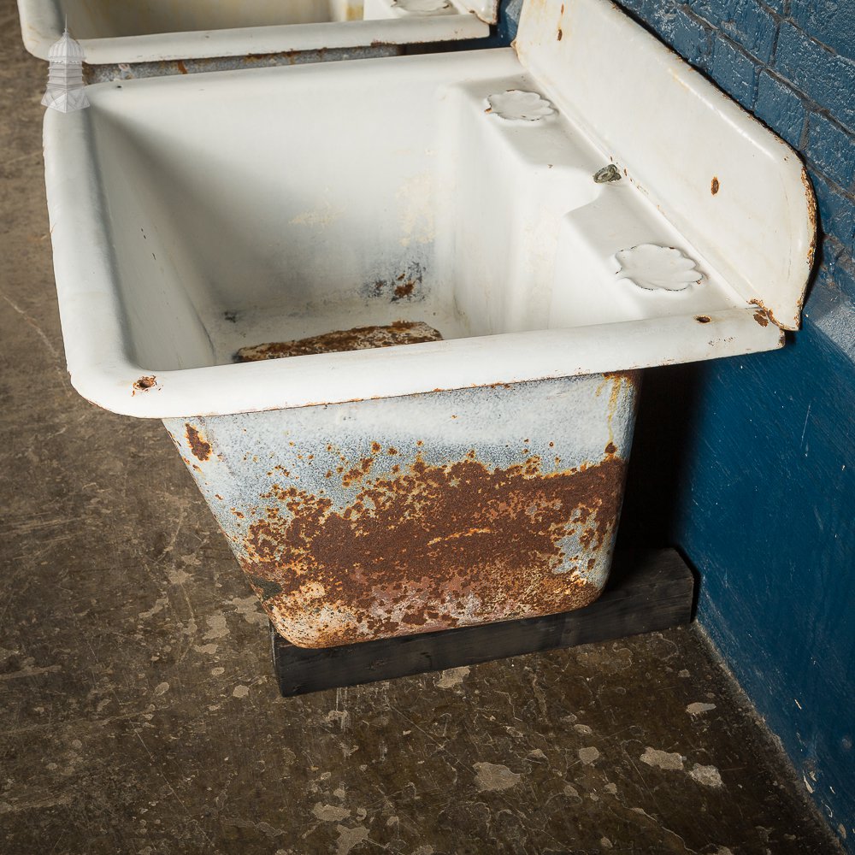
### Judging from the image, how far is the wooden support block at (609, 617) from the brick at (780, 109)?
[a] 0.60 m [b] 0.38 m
[a] 0.60 m

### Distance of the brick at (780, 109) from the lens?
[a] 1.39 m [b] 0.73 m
[a] 1.39 m

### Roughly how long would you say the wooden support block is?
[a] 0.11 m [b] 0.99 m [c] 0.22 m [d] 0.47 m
[d] 0.47 m

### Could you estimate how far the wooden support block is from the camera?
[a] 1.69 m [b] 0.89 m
[a] 1.69 m

